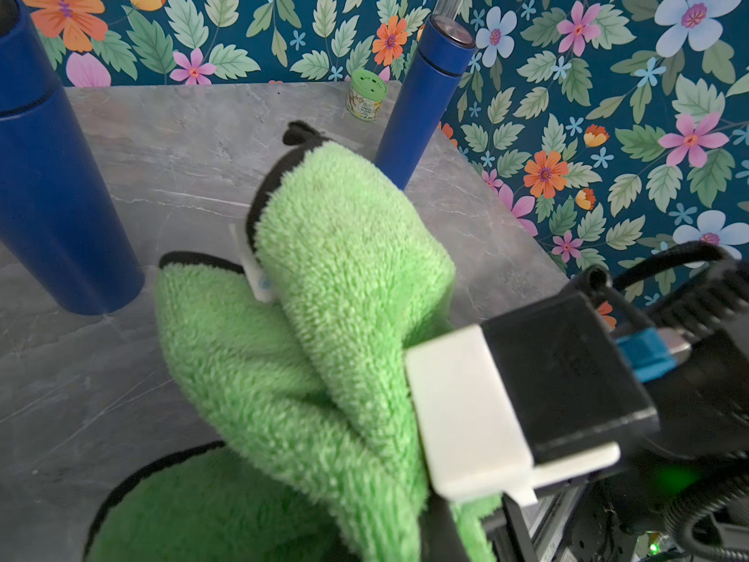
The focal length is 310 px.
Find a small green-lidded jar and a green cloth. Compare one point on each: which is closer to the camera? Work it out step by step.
Small green-lidded jar: pixel (368, 88), depth ≈ 55.4 cm
Green cloth: pixel (371, 282), depth ≈ 7.9 cm
Depths: 7.9 < 55.4
Closer: green cloth
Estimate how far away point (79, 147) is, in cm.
20.1
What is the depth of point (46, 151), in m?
0.182
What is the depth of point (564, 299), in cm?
8.2
